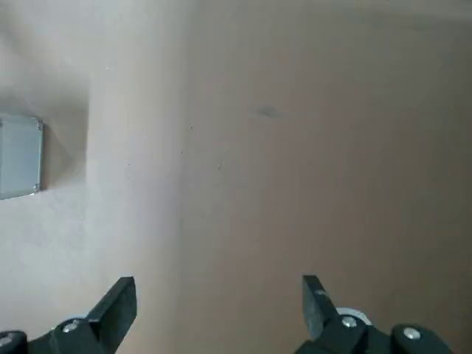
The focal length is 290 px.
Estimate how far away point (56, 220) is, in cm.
62.2
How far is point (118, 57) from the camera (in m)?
0.587
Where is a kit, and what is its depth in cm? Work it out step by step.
Location: (18, 156)
Edges: (22, 115), (22, 195)
Apparent size = 195 - 115 = 80 px
True size ~ 15.7 cm
Distance = focal length * true size / apparent size = 290 * 15.7 / 80 = 56.9 cm
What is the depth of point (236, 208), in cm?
61.1
